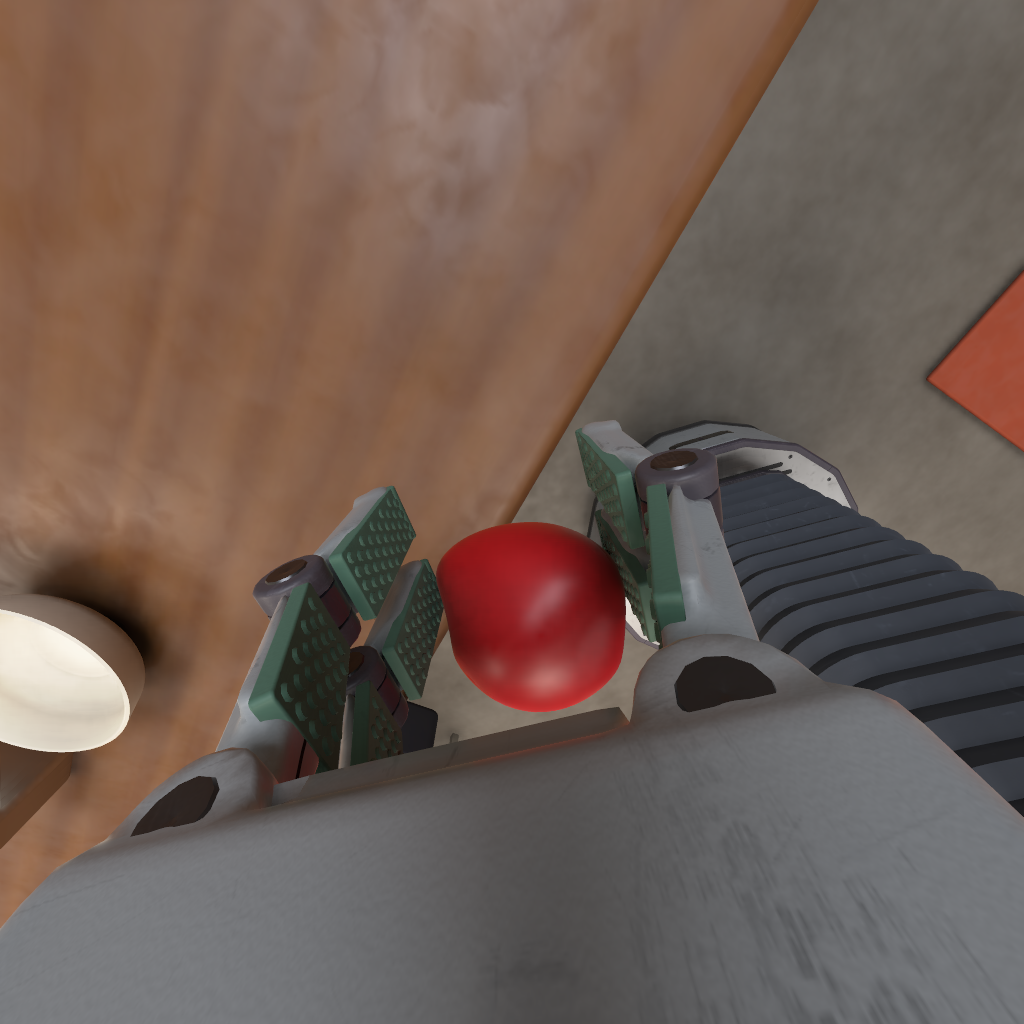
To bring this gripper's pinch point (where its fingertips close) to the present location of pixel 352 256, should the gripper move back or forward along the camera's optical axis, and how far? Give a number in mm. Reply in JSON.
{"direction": "forward", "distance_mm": 112}

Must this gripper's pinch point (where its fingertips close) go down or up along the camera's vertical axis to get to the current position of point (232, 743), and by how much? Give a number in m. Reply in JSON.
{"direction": "down", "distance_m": 0.022}

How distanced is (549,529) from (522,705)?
5.2 centimetres

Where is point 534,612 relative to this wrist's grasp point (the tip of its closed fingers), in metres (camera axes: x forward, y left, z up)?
(-0.019, -0.008, -0.017)

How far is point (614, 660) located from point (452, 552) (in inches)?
2.39

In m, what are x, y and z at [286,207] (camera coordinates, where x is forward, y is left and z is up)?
(0.231, 0.129, 0.174)

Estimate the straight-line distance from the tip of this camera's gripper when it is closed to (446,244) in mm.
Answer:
205

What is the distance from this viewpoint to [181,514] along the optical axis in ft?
1.007

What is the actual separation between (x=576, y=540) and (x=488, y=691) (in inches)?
2.03

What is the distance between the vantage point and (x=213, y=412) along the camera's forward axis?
27.6cm

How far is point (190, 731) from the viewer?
403 mm

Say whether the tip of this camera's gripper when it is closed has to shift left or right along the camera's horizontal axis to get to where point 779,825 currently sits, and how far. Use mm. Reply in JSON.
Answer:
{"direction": "right", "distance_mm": 19}

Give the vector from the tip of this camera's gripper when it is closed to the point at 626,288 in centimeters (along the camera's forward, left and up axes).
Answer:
(12.3, -7.4, 15.0)

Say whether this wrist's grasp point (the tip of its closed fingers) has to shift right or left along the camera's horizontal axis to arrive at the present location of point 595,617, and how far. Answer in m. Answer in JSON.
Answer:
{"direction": "right", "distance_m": 0.025}

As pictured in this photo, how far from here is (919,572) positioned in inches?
20.55

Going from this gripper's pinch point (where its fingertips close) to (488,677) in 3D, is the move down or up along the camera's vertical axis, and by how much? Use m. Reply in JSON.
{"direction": "down", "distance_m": 0.037}

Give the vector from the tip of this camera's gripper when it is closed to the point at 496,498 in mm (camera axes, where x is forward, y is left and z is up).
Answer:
(179, 10, 21)

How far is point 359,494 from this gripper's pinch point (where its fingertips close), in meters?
0.209

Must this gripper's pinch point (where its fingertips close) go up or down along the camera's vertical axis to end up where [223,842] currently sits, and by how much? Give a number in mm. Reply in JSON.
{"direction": "down", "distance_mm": 19}

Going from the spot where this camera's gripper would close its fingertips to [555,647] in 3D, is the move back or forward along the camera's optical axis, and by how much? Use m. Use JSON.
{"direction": "back", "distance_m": 0.020}
